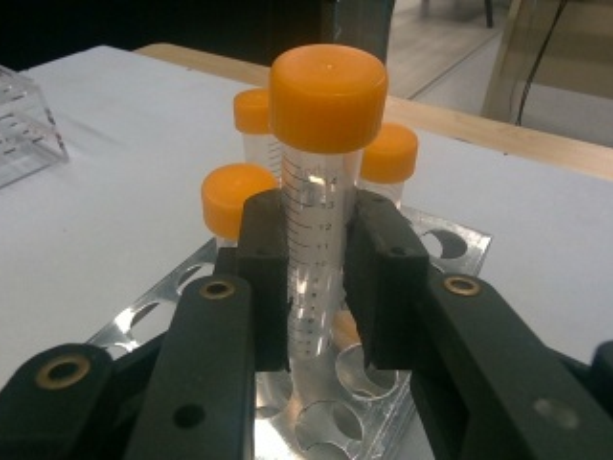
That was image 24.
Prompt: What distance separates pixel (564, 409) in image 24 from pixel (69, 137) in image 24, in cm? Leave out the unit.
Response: 46.0

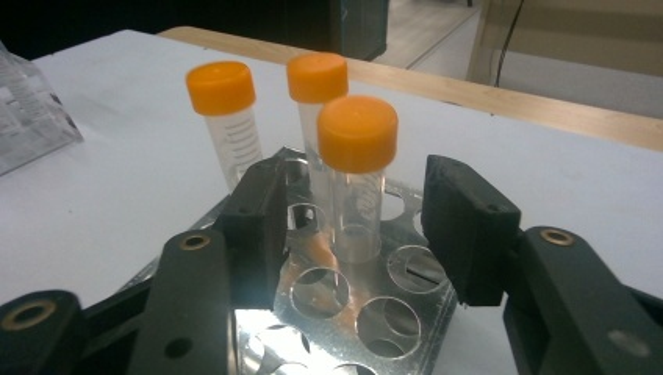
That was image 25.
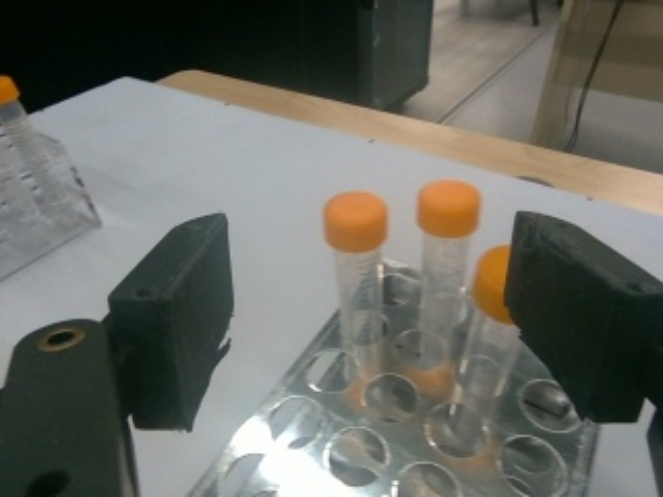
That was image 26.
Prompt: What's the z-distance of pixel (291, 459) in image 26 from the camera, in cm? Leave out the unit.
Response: 14.2

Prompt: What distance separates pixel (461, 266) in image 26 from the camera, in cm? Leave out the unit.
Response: 16.3

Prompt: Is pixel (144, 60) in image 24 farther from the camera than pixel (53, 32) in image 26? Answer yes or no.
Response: No

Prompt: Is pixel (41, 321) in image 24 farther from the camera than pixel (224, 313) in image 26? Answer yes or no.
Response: Yes

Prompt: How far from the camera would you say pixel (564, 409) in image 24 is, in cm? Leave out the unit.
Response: 5.0

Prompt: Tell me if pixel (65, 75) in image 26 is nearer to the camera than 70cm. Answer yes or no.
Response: No

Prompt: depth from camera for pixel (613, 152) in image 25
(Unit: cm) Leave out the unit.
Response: 27.5

